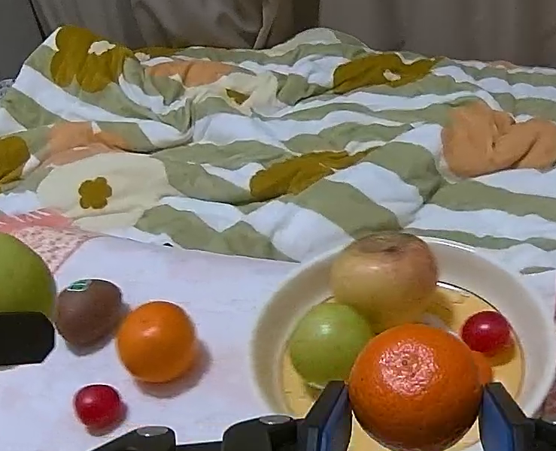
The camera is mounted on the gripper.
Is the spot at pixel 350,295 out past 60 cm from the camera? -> no
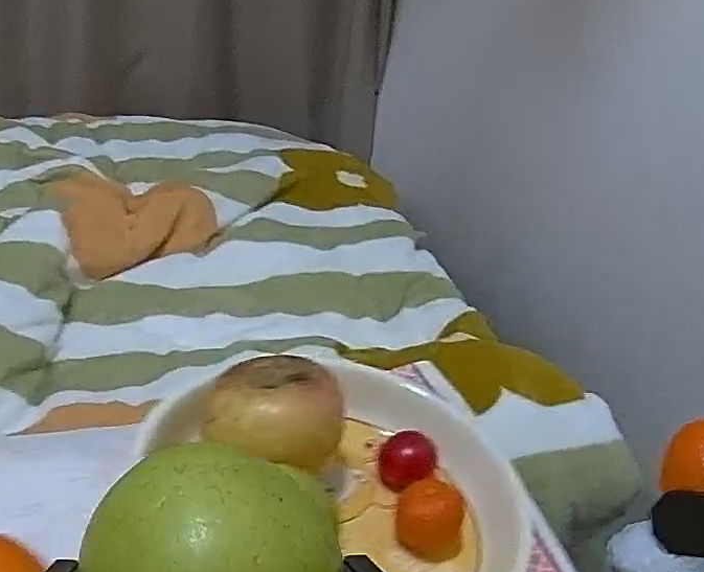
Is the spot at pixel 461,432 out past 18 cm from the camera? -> yes
